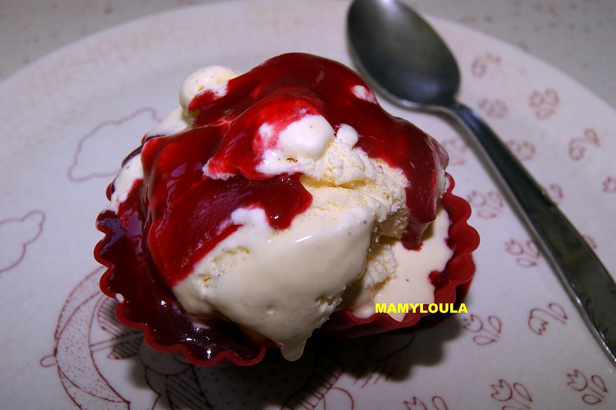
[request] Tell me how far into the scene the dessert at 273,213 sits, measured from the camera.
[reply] About 14.2 cm from the camera.
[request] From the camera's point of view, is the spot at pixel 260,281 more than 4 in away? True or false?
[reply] True
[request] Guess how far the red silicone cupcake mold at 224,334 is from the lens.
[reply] The red silicone cupcake mold at 224,334 sits about 15.4 cm away.
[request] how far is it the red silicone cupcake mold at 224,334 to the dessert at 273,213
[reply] Around 3.0 cm.
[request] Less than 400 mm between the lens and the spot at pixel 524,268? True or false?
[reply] True
